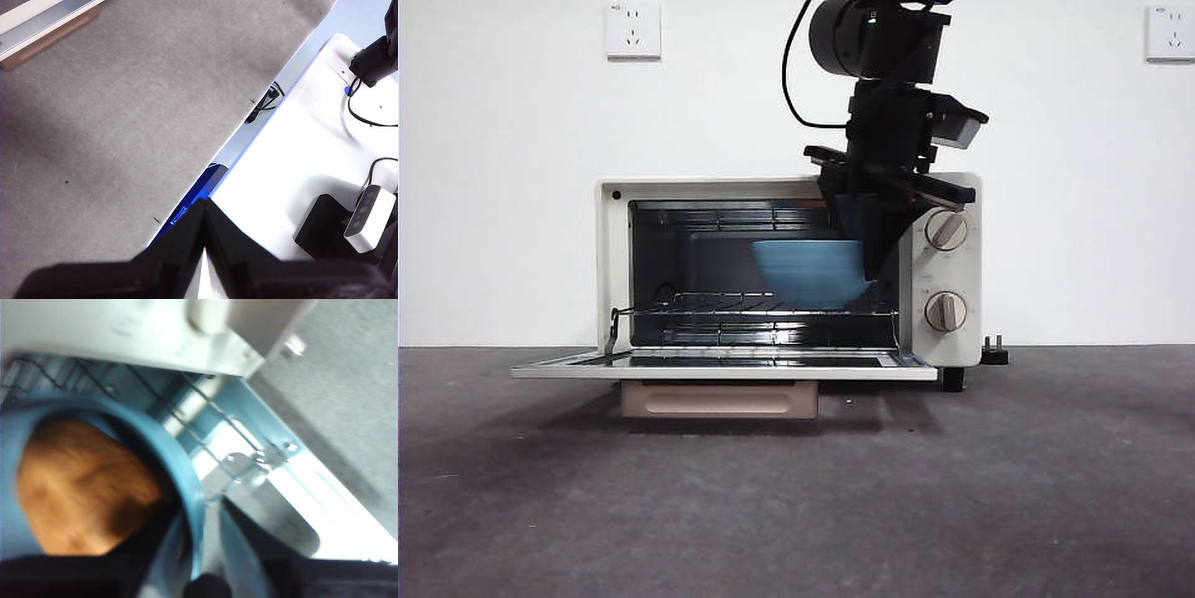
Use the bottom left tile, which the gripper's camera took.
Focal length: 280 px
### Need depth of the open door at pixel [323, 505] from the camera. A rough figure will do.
Roughly 19 cm

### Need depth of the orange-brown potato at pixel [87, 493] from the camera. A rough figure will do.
Roughly 12 cm

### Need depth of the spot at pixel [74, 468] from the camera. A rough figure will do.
Roughly 12 cm

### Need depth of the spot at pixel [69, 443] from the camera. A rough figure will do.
Roughly 13 cm

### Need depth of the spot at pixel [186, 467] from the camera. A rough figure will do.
Roughly 13 cm

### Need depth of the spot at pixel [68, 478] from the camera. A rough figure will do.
Roughly 12 cm

